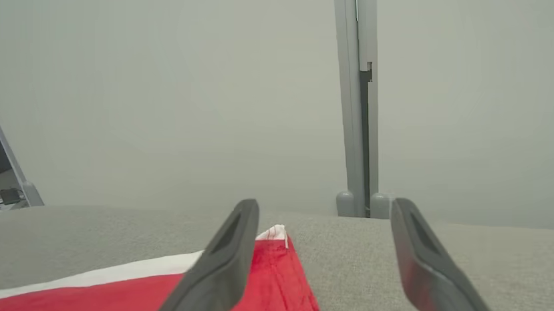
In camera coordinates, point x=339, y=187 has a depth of 27.6in.
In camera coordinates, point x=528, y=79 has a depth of 19.7in.
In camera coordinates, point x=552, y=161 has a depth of 20.5in.
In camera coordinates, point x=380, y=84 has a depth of 23.5in.
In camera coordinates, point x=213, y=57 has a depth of 27.6in.
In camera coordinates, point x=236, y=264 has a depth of 3.3in.
